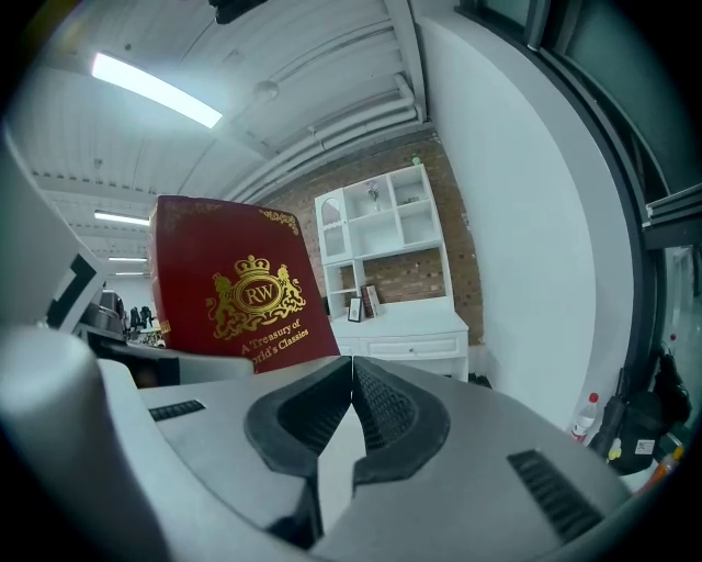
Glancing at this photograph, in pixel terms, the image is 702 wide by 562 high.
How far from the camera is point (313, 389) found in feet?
0.23

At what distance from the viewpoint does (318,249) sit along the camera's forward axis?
1.87m

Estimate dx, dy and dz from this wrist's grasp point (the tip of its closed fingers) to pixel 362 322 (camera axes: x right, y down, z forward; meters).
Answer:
(0.095, 0.294, 1.174)

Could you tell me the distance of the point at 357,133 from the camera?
1366mm

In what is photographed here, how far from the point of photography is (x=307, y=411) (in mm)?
65

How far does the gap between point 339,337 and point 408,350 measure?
1.421 feet

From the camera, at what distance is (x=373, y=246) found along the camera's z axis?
5.053 feet

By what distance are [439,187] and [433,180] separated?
0.09 metres

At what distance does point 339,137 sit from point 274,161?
0.79 meters

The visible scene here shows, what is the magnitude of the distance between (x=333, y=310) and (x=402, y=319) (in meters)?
0.63

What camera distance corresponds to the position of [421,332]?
0.85 meters

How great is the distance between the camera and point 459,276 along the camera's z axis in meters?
1.32

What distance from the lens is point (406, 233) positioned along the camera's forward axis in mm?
1420

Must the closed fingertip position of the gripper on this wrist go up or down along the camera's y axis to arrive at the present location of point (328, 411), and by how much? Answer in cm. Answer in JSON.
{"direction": "down", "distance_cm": 2.1}

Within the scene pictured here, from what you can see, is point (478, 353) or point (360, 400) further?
point (478, 353)

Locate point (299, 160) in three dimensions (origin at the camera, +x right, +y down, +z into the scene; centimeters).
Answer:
(-60.0, -137.4, 166.0)

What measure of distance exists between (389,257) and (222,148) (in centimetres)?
221.1

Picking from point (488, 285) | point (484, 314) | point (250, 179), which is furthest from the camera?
point (250, 179)

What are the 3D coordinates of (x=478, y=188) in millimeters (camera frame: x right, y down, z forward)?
(867, -612, 884)

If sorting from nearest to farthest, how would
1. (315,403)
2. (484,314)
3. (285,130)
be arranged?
(315,403), (484,314), (285,130)

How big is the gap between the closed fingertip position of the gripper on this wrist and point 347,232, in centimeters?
134.6

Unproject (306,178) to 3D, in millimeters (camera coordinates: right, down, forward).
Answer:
(-582, -1301, 1934)

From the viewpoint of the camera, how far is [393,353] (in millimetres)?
896

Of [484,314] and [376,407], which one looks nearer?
[376,407]

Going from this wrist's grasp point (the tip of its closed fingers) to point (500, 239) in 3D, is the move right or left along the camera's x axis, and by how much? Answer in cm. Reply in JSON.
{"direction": "right", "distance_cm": 88.5}

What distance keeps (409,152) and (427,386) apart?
2.01m

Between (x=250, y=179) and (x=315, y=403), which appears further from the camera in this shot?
(x=250, y=179)
